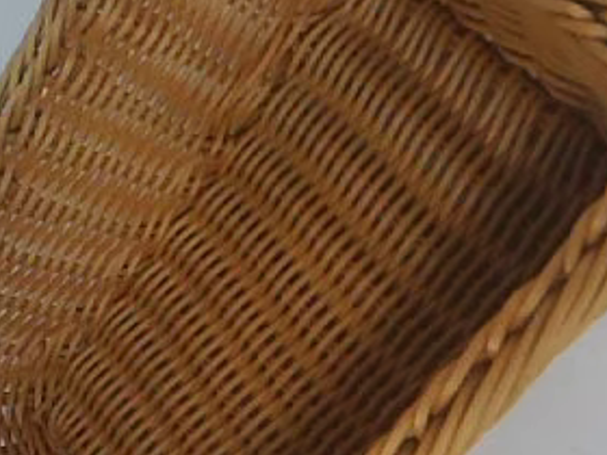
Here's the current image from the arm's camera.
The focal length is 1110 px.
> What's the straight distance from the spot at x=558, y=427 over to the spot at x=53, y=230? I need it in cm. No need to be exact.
Approx. 17cm
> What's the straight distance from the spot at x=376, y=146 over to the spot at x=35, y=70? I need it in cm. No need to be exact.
Approx. 11cm
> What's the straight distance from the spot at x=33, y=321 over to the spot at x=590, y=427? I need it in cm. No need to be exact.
Approx. 19cm
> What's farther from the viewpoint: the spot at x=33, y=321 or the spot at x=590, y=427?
The spot at x=33, y=321
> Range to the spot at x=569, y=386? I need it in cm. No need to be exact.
Approx. 31cm
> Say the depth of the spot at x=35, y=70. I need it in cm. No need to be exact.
Approx. 33cm
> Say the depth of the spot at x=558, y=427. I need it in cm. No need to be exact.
Approx. 31cm
